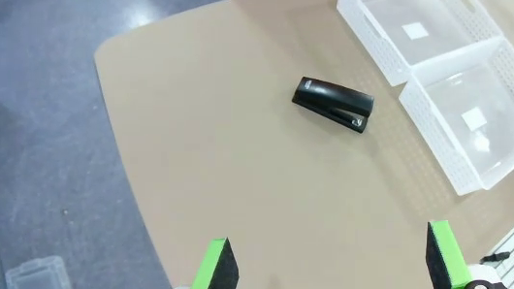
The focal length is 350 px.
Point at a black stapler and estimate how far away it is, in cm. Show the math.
Position in the image: (345, 106)
Endpoints: (298, 87), (369, 115)
Size in the image = √((369 - 298)² + (115 - 87)²) = 76 px
Actual size ≈ 11.0 cm
Distance = focal length · actual size / size in the image = 350 · 11.0 / 76 = 50.7 cm
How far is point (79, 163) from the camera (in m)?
1.323
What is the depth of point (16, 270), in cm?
106.6
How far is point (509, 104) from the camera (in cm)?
62.5
